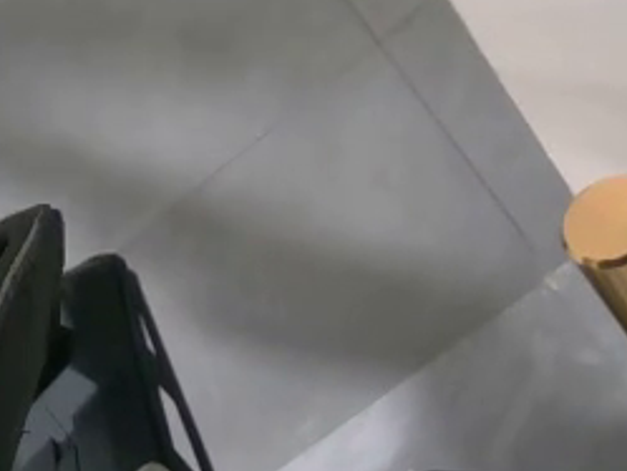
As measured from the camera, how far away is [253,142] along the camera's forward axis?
737mm

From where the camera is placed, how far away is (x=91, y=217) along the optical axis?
0.756 metres

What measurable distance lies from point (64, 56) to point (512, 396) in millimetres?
543

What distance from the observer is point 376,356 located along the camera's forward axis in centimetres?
94.8

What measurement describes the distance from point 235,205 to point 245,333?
0.174m

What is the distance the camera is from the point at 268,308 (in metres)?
0.868

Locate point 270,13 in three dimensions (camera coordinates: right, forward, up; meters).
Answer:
(-0.034, 0.662, 0.175)

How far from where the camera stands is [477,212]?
0.836 meters

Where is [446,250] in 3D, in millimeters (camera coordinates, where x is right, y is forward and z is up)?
(138, 861, -16)

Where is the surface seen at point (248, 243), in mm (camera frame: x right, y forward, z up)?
(-64, 809, -8)

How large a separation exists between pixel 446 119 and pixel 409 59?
0.076 m

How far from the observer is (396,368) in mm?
968

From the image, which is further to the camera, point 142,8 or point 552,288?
point 552,288

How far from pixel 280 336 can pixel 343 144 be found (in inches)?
9.90

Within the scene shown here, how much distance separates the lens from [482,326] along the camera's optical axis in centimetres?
93.8

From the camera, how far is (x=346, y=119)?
0.737 meters

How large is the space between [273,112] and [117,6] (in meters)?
0.156

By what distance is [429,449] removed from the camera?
91.1 centimetres

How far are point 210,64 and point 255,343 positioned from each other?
33.9cm
